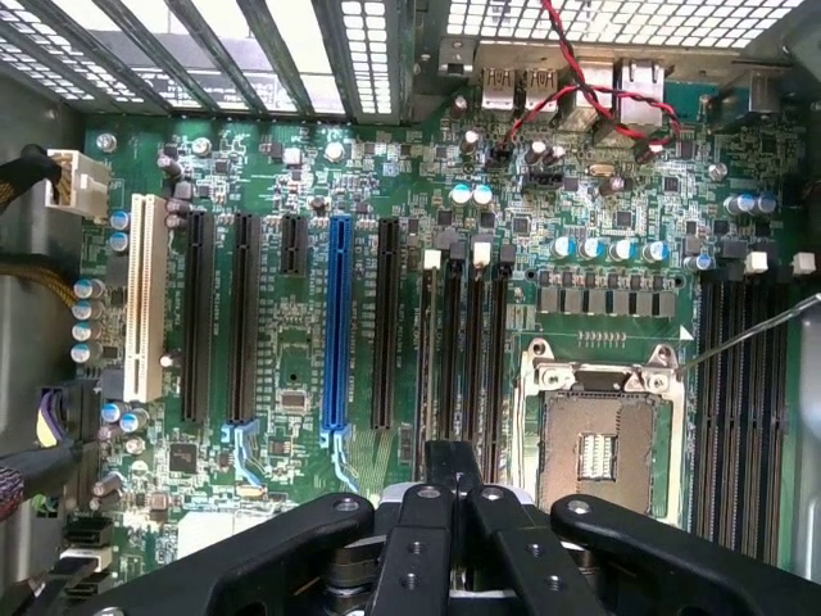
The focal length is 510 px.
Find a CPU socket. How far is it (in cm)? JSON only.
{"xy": [597, 443], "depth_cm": 22.2}
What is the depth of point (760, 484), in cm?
22.4
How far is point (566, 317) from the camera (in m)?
0.223
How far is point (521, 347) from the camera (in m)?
0.223
